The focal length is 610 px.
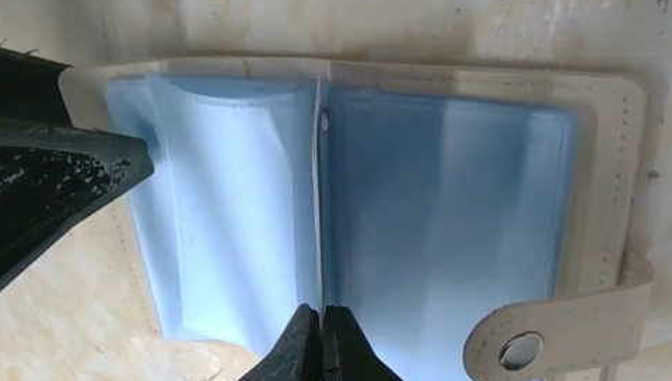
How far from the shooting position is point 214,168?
177 millimetres

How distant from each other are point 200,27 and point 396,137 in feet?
0.224

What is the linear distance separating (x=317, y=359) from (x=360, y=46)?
8.3cm

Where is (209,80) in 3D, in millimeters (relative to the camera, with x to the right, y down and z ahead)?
(-36, -31, 174)

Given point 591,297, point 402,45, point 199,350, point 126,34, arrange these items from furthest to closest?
point 199,350 > point 126,34 > point 402,45 > point 591,297

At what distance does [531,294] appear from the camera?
6.08 inches

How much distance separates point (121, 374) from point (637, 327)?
0.235m

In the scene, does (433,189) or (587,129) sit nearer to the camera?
(587,129)

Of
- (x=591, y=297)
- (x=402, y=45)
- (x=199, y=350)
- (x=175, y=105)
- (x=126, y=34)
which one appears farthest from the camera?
(x=199, y=350)

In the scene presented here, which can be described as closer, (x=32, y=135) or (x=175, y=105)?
(x=32, y=135)

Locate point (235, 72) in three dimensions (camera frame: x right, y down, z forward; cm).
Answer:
(-2.8, -3.3, 17.6)

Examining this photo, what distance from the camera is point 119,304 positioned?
26.0 centimetres

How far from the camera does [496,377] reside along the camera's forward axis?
0.128m

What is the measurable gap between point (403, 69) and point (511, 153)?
0.033 m

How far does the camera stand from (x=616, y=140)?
0.431 feet

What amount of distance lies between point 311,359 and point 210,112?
0.284 ft

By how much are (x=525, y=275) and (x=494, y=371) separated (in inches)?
1.36

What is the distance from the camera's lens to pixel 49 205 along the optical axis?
167 millimetres

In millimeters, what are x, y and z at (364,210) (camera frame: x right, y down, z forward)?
(8, 6, 168)

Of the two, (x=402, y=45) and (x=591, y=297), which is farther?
(x=402, y=45)

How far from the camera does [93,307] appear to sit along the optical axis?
0.274 metres

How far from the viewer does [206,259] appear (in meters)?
0.197

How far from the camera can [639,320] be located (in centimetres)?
13.6
